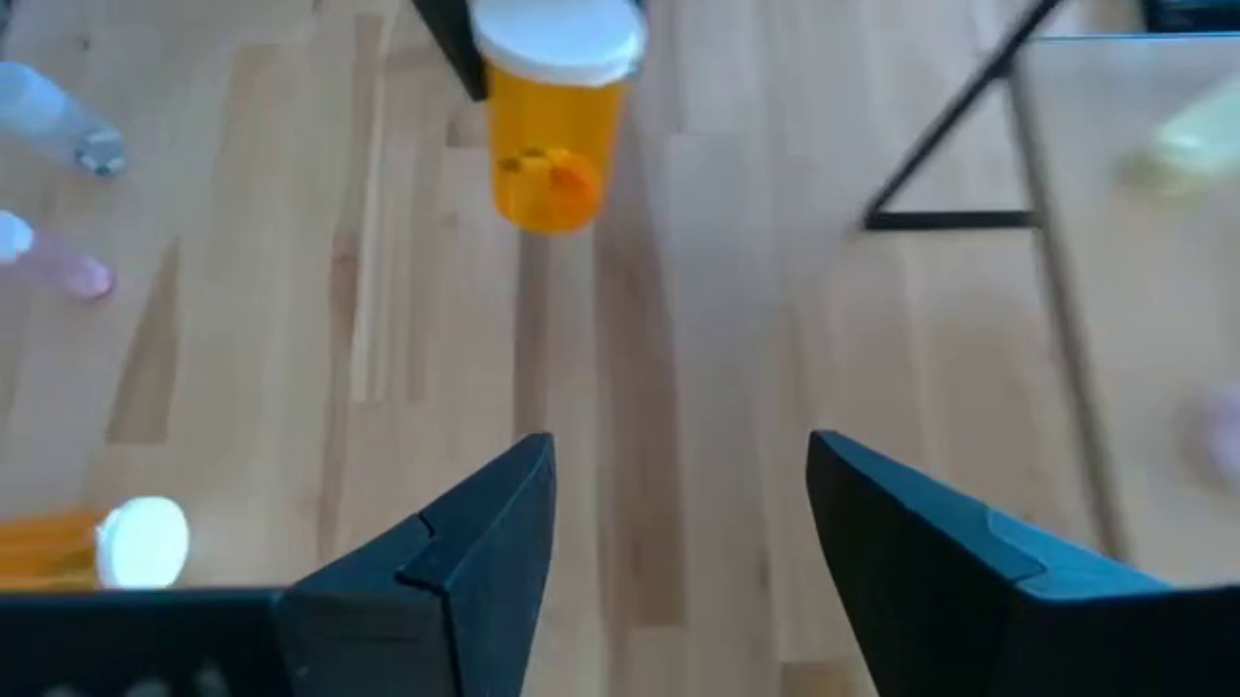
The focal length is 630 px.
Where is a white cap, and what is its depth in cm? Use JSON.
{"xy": [562, 41], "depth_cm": 16.1}
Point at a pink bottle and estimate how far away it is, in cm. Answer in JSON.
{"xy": [35, 254], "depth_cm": 29.8}
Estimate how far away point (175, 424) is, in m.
0.33
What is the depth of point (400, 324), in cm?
34.7
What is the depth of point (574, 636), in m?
0.31
